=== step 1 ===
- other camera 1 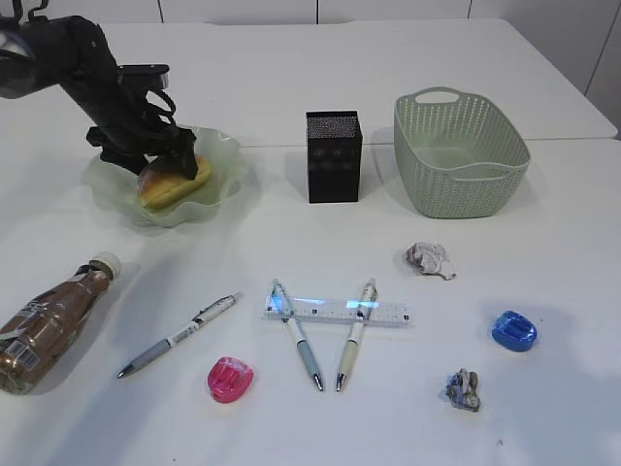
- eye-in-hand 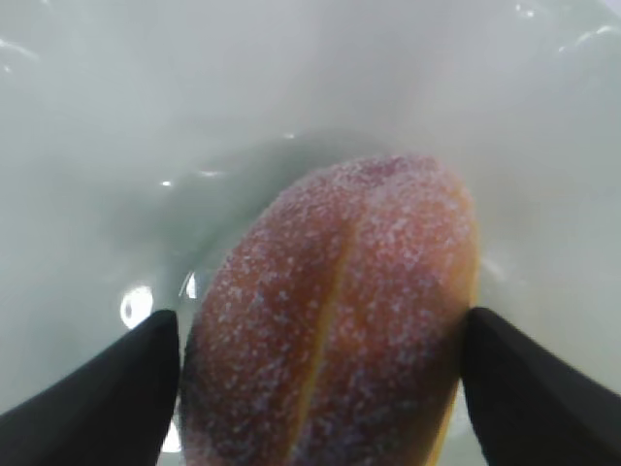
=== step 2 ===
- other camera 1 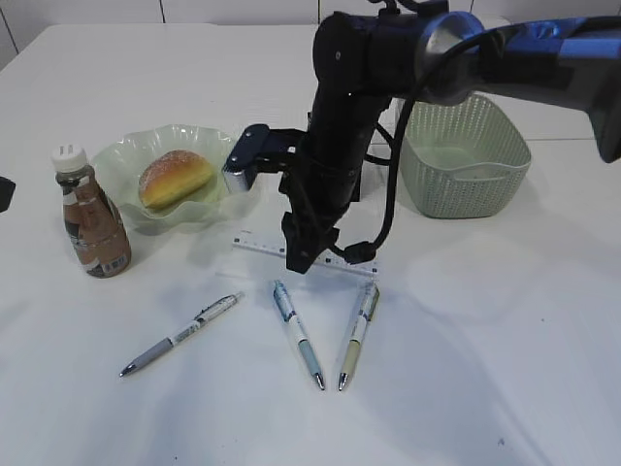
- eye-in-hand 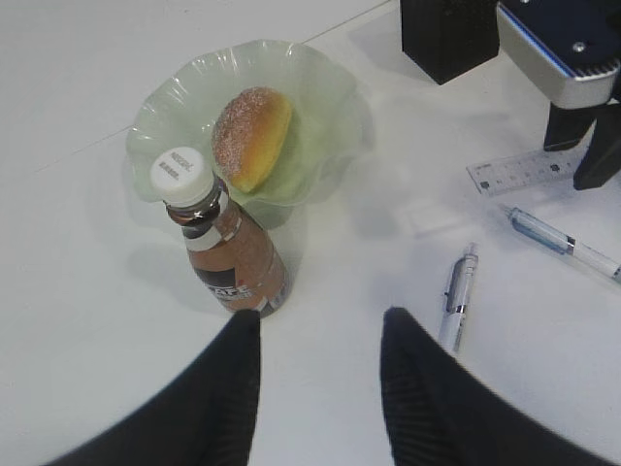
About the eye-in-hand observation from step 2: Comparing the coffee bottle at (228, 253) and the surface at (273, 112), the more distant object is the surface at (273, 112).
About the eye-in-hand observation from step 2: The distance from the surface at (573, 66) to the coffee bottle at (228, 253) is 0.22 meters.
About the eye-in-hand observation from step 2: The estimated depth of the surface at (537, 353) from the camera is 0.33 meters.
